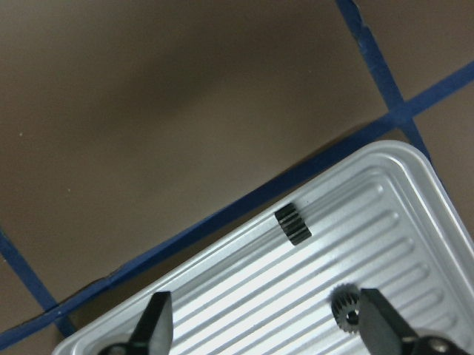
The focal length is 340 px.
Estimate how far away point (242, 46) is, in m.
0.187
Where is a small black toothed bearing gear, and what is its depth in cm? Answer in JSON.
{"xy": [344, 296], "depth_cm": 20.9}
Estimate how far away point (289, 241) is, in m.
0.205
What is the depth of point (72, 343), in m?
0.210
